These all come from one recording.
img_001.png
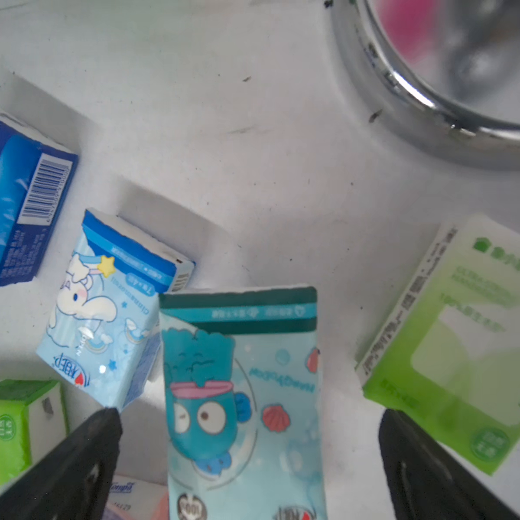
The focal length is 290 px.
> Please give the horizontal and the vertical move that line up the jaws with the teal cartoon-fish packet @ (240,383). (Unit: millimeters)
left: 3 mm, then up: 15 mm
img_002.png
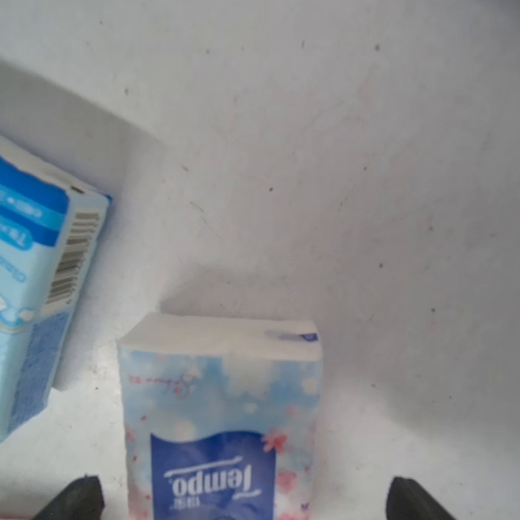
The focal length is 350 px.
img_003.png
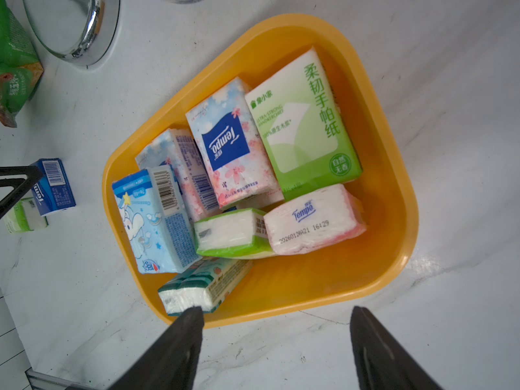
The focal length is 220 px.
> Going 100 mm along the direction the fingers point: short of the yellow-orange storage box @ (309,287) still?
no
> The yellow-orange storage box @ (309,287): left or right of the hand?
right
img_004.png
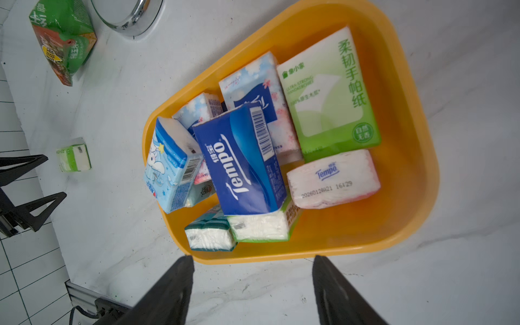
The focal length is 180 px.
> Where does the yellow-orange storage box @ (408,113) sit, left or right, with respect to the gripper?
right
